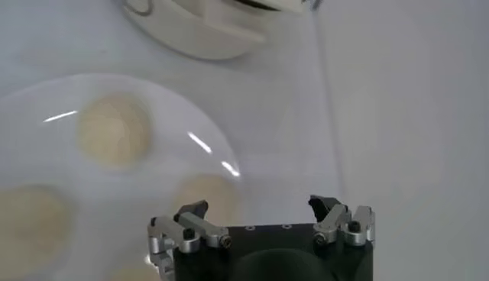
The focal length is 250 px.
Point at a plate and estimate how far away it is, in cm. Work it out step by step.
Location: (116, 196)
Edge pixels: (87, 74), (139, 243)
Size in the image = √((139 − 87)² + (243 − 74)²) = 177 px
Real size ≈ 20.8 cm
Depth = focal length × real size / size in the image = 250 × 20.8 / 177 = 29.4 cm
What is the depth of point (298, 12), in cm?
26.7
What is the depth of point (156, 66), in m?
0.370
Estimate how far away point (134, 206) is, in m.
0.307
